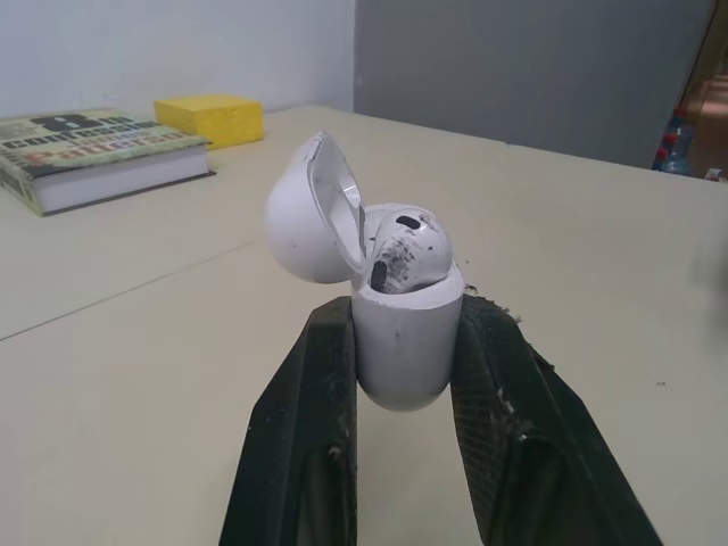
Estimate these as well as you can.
### Estimate the true distance between the white earbud case located at 400,331 and the surface at 315,221.
It comes to 0.9 in.

### Estimate the true distance between the surface at 22,167 and the surface at 57,160.
It comes to 1.0 in.

### Estimate the true distance between the surface at 476,491 and the surface at 393,238.
It comes to 1.7 in.

### Estimate the true distance between the surface at 43,151 and the surface at 614,480.
It comes to 19.5 in.

### How far off is the white earbud case located at 400,331 from whoever took this picture?
Approximately 2.9 in.

### Is the surface at 315,221 farther from the camera than the surface at 57,160, or is it the other way around?
The surface at 57,160, I'd say.

